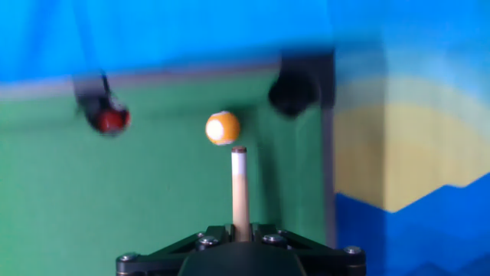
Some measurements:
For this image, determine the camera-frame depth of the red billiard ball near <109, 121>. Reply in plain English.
The red billiard ball near <109, 121> lies at roughly 29.1 centimeters from the camera.
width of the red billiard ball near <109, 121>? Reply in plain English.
A gripper closing on the red billiard ball near <109, 121> needs an opening of about 2.3 centimeters.
